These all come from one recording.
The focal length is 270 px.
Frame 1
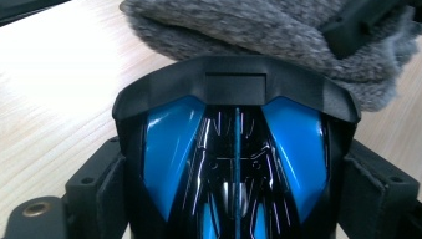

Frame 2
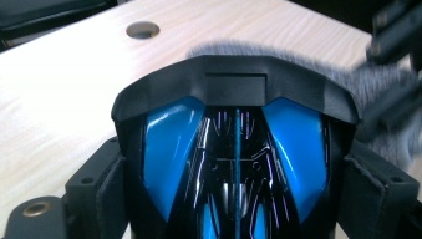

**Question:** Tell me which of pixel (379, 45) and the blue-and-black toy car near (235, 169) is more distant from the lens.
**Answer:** The farther one is pixel (379, 45).

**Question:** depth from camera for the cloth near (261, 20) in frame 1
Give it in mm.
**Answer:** Looks like 127 mm.

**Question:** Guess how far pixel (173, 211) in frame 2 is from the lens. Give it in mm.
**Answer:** About 75 mm.

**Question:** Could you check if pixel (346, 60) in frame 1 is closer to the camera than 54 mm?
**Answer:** no

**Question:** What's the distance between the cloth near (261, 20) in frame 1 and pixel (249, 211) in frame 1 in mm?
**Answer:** 91 mm

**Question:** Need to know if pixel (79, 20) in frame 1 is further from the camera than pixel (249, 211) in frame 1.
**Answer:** yes

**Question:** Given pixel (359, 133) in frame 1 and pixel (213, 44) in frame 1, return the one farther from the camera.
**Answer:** I think pixel (359, 133) in frame 1.

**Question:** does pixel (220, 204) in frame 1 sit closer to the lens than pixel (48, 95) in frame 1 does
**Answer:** yes

